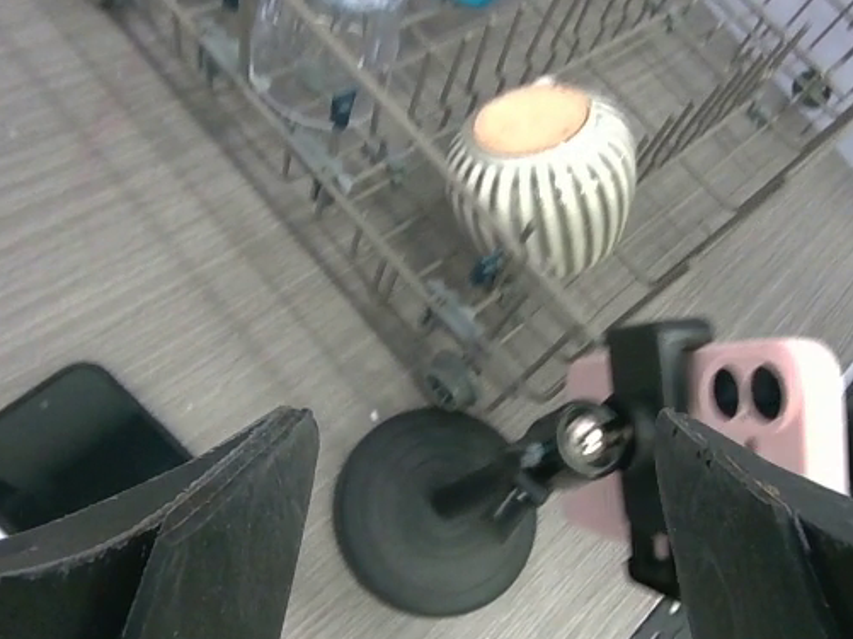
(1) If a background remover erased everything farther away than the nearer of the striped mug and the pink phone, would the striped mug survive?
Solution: No
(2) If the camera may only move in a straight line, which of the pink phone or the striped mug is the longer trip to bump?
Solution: The striped mug
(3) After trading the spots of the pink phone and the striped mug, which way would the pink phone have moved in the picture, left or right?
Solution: Left
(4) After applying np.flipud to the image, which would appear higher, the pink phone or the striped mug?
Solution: The pink phone
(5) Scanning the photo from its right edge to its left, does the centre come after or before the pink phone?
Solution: After
